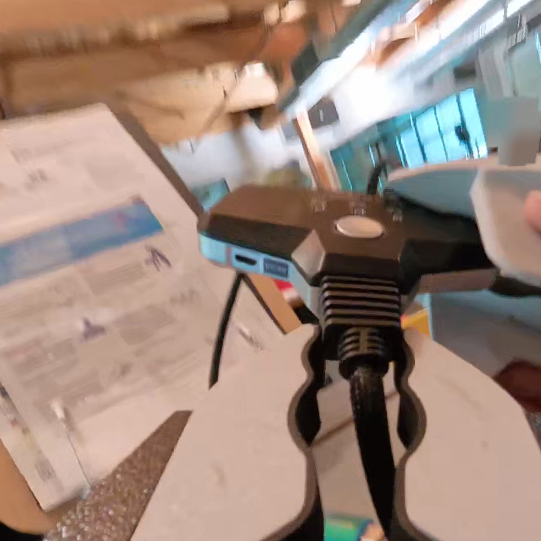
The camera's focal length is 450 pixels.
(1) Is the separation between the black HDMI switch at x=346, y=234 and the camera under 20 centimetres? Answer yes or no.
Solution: yes
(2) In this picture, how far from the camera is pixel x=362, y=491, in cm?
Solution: It's roughly 39.7 centimetres from the lens.
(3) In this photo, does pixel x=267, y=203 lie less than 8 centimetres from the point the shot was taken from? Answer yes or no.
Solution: no
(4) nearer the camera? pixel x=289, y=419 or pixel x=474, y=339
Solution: Pixel x=289, y=419 is in front.
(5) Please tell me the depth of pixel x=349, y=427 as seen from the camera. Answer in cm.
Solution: It's about 55.4 centimetres away.
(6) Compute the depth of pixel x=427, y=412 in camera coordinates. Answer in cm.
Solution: I'd say 8.4 centimetres.
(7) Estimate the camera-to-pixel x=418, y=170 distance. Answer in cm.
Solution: It's about 16.1 centimetres away.
